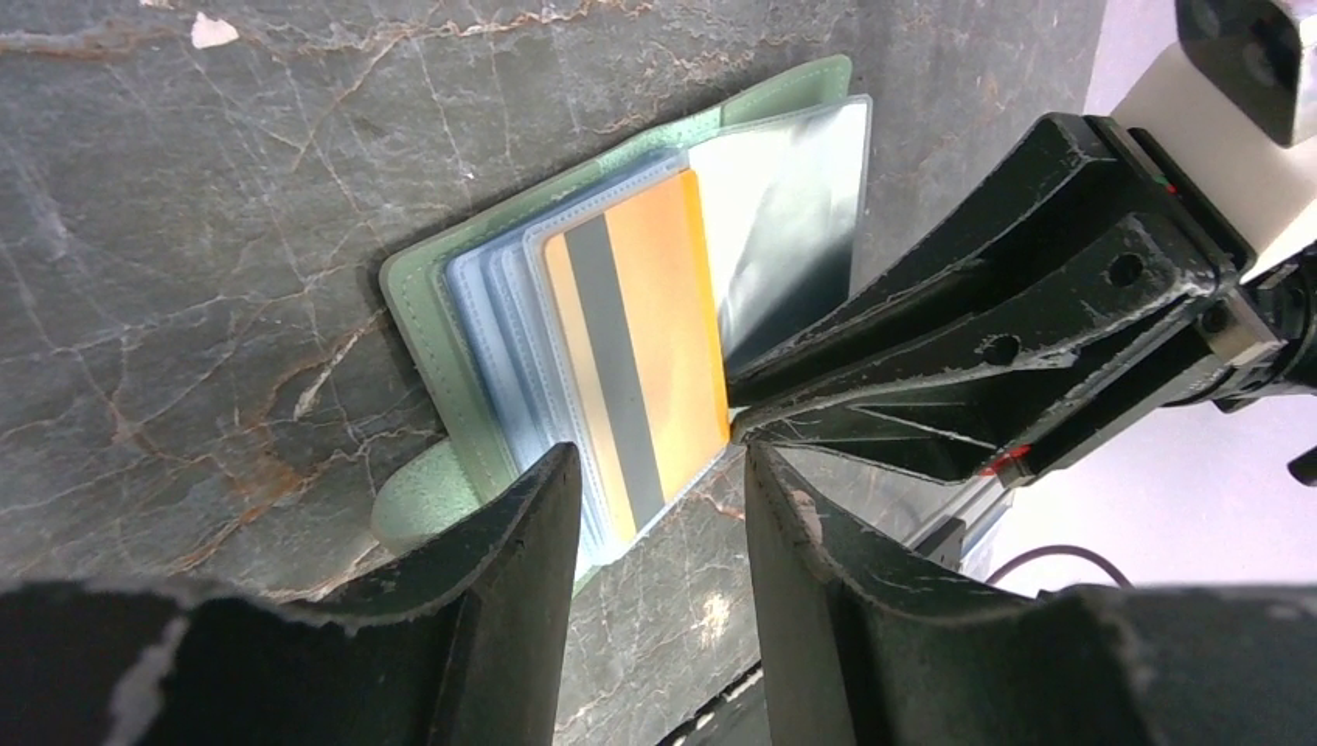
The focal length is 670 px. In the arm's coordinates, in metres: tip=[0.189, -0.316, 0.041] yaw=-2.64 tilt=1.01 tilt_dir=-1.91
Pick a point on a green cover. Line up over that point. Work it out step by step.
Green cover: at (458, 474)
Spot straight below the gripper: (595, 437)
Offset right in the picture: about -0.029 m
Offset up in the picture: about -0.003 m
Picture right, in the arm's axes = (cos(yaw), sin(yaw)) = (cos(-2.64), sin(-2.64)) = (-0.877, -0.481)
Picture up, in the arm's axes = (-sin(yaw), cos(yaw)) = (0.481, -0.877)
Move = offset right * picture right + offset up * picture up = -0.029 * (-0.877, -0.481) + (-0.003) * (0.481, -0.877) = (0.024, 0.017) m
Target = tip + move = (0.189, -0.316) + (0.024, 0.017) = (0.213, -0.299) m
Distance to move = sqrt(0.024^2 + 0.017^2) = 0.029 m
Lined up before the move (within 0.02 m)? 0.029 >= 0.02, so no
